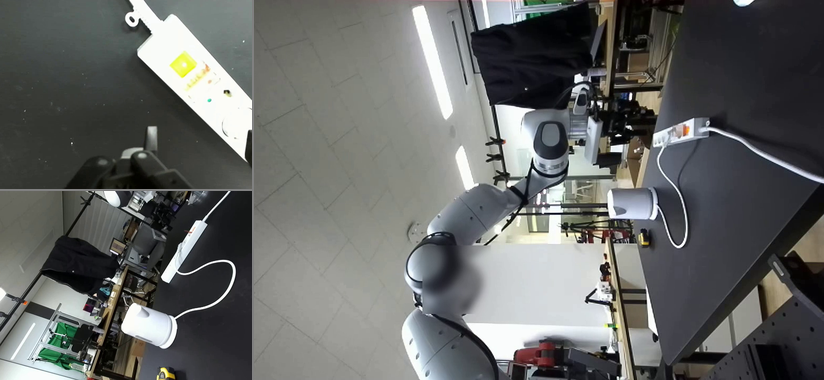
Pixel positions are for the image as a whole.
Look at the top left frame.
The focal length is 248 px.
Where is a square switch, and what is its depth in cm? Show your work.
Location: (184, 64)
Endpoints: (176, 72), (191, 56)
Apparent size = √((191 - 176)² + (72 - 56)²) = 22 px
True size ≈ 2.3 cm
Depth = focal length × true size / apparent size = 248 × 2.3 / 22 = 25.9 cm
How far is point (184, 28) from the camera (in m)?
0.26
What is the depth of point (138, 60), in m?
0.27
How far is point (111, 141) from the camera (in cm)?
30.7
